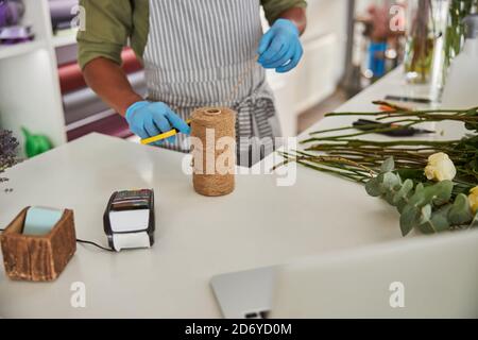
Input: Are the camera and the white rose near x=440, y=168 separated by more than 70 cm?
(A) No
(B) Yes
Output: B
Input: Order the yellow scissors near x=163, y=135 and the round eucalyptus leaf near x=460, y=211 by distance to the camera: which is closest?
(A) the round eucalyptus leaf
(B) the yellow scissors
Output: A
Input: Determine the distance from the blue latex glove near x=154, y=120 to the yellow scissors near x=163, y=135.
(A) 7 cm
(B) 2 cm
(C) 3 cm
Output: A
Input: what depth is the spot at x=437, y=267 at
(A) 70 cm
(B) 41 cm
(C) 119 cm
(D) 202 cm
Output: C
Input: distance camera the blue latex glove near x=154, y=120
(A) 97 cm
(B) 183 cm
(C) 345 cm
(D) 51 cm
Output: B
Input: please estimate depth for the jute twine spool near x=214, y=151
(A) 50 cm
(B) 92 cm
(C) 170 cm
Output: C
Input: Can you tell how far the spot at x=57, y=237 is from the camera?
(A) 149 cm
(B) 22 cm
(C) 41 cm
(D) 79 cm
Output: A
